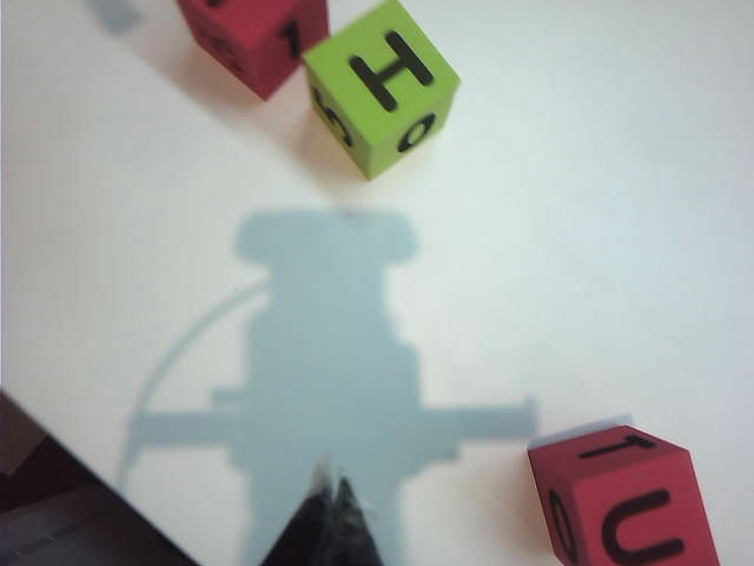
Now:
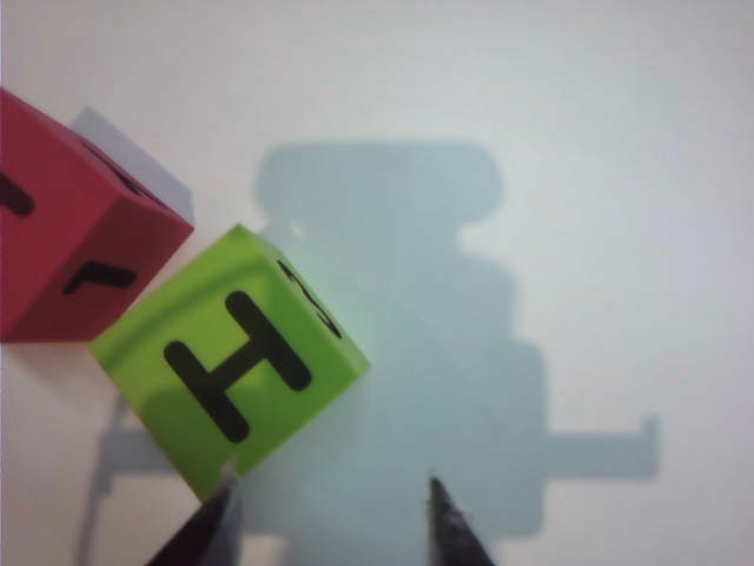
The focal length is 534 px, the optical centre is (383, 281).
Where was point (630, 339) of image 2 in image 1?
[603, 116]
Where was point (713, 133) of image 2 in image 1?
out of view
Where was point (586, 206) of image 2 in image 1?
[577, 33]
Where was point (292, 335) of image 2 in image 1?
[416, 53]
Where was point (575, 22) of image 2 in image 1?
out of view
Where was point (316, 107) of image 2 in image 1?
out of view
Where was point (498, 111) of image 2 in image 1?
out of view
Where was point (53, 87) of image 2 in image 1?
out of view
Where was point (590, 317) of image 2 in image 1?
[579, 102]
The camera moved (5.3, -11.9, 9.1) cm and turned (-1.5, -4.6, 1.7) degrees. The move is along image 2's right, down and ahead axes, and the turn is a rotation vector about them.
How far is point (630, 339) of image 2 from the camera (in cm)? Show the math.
Same point in image 1: (603, 116)
Lens distortion: small
Without the rotation = (603, 116) rotated by (1.5, 4.6, -1.7) degrees = (652, 87)
Disparity in y = 87 - 339 = -252 px
Pixels from centre = 87 - 281 = -194 px
Depth = (focal length × move down - pixels from centre × move ahead) / disparity = (534 × (-11.9) - (-194) × 9.1) / (-252) = (-6354.6 - (-1765.4)) / (-252) = -4589.2 / (-252) = 18.2 cm
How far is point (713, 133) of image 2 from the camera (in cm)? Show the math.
Same point in image 1: out of view, so can't triangulate
Estimated depth ≈ 18.9 cm
